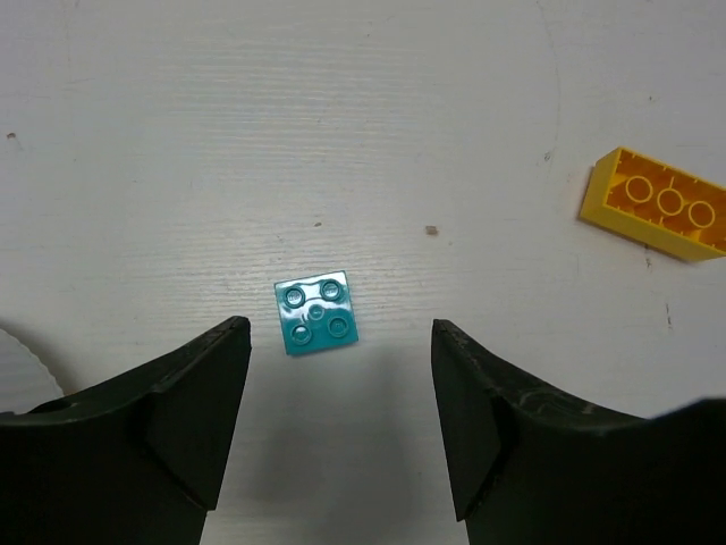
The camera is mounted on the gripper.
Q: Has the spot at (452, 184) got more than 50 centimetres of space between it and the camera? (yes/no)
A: no
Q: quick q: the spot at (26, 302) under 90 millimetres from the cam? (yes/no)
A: no
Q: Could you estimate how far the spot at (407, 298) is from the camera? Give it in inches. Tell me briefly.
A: The distance from the camera to the spot at (407, 298) is 8.4 inches.
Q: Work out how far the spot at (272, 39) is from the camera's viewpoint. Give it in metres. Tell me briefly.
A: The spot at (272, 39) sits 0.227 metres from the camera.
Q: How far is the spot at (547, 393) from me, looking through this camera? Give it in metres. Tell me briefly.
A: The camera is separated from the spot at (547, 393) by 0.084 metres.
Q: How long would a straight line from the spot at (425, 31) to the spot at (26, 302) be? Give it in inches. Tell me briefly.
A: The estimated distance from the spot at (26, 302) to the spot at (425, 31) is 9.3 inches.
